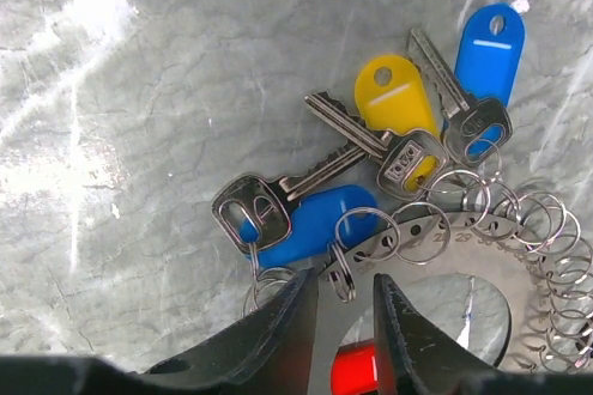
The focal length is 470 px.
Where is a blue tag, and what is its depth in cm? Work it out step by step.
Position in the image: (488, 55)
Endpoints: (478, 97), (502, 3)
Apparent span = sqrt((502 - 478)^2 + (97 - 3)^2) = 97 px
True span ≈ 3.0 cm
Depth = focal length * true span / apparent span = 470 * 3.0 / 97 = 14.5 cm
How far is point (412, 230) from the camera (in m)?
0.174
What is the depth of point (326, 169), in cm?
15.3
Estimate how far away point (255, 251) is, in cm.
15.7
